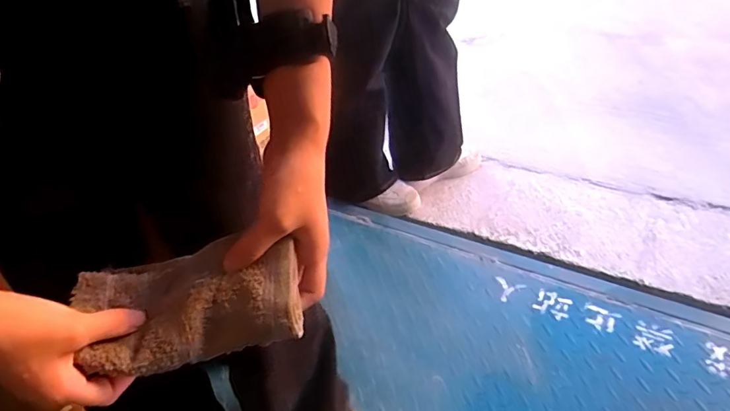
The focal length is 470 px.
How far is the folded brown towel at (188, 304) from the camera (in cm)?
34.3
